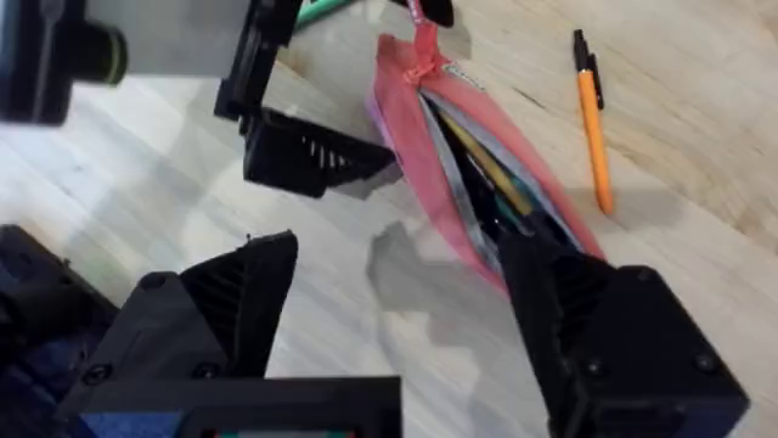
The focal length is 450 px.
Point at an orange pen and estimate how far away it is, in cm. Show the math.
Pixel: (590, 90)
Endpoints: (580, 30), (609, 213)
Span in pixels = sqrt((609 - 580)^2 + (213 - 30)^2) = 185 px
Physical span ≈ 14.4 cm
Depth = focal length * physical span / span in pixels = 450 * 14.4 / 185 = 35.0 cm
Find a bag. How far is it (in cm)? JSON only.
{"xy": [488, 187], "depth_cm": 33.5}
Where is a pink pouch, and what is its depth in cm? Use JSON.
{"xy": [417, 73], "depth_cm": 28.3}
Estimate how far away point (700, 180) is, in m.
0.34
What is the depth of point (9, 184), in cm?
45.6
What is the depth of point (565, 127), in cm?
35.6
